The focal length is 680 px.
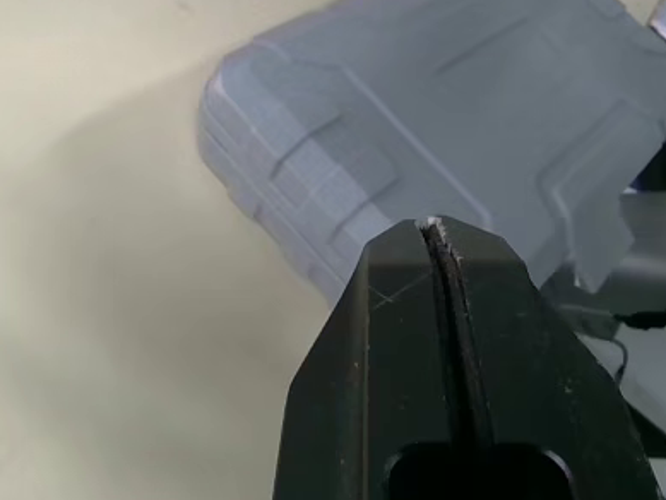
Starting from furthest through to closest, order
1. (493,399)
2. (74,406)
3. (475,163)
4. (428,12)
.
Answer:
1. (428,12)
2. (475,163)
3. (74,406)
4. (493,399)

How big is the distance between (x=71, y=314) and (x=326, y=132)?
88 millimetres

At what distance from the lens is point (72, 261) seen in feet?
0.647

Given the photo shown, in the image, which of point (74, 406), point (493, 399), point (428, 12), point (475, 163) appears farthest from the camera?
point (428, 12)

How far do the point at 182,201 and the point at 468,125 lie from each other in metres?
0.096

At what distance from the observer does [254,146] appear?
0.204m

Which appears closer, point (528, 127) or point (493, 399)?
point (493, 399)

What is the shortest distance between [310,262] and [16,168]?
9.2 cm

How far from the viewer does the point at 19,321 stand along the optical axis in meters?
0.186

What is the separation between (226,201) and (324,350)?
0.159 meters

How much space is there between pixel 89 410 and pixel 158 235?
0.054 meters

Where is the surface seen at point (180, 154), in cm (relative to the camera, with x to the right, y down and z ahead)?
(-5.0, -3.2, 22.3)

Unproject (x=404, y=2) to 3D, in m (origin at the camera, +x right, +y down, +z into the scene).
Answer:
(0.026, -0.089, 0.235)

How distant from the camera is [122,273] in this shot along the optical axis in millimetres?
201

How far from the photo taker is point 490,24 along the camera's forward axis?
0.247m

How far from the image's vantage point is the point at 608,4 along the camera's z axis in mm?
280

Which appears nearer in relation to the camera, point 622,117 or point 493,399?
point 493,399

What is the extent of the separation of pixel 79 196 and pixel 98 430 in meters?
0.069

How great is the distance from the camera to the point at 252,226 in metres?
0.223

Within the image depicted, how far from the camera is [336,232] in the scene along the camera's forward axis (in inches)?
7.77

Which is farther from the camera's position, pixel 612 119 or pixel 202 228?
pixel 612 119

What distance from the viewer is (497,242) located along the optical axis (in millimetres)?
80

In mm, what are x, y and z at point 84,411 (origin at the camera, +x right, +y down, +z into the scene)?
(-64, 42, 182)
